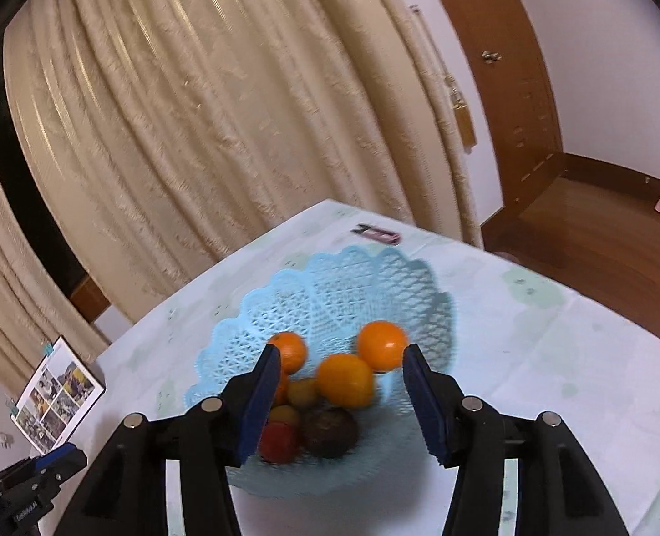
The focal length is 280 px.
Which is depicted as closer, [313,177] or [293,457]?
[293,457]

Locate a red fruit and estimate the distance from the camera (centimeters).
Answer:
(276, 443), 14.8 centimeters

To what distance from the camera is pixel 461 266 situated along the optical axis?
0.838 ft

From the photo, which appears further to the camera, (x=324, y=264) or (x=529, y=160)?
(x=529, y=160)

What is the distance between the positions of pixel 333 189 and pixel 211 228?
0.367m

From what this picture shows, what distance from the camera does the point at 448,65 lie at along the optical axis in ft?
2.869

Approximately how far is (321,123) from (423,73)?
377mm

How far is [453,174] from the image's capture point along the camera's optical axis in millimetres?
858

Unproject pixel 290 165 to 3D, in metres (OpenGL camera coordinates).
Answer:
(-0.117, 0.298, -0.773)

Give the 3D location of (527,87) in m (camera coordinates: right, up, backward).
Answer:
(1.201, 1.141, -1.125)

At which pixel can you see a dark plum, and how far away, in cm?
[330,432], 14.9 cm

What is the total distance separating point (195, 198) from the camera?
60.7 cm

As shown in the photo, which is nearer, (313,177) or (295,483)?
(295,483)

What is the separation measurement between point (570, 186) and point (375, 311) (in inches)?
85.75

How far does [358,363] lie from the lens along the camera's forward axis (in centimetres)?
17.7

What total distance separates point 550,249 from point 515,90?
3.043 ft

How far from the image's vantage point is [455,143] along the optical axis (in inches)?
31.33

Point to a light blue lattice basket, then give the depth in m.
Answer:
[379,278], 0.241 m

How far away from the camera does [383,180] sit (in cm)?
81.8

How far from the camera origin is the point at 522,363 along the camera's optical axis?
150 millimetres
